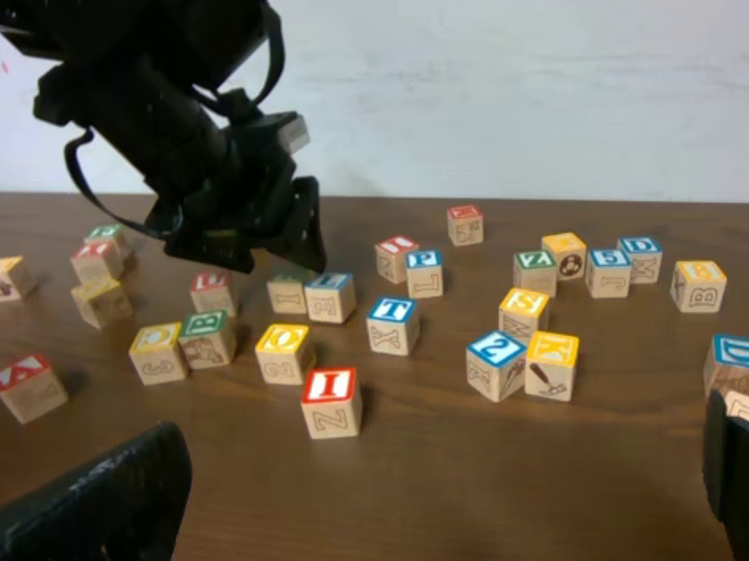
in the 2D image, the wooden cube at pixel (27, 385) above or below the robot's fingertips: above
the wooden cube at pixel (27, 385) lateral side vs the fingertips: left
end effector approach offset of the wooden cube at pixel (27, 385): 19.8 centimeters
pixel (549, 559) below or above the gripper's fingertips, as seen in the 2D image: below
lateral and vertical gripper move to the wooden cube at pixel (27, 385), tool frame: 27.1 centimeters left, 12.6 centimeters down
